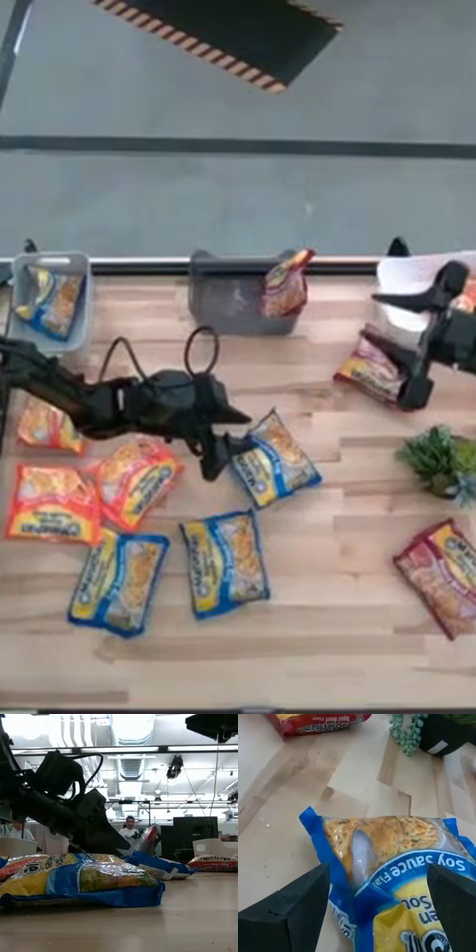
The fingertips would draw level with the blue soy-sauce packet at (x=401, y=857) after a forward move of 0.03 meters.
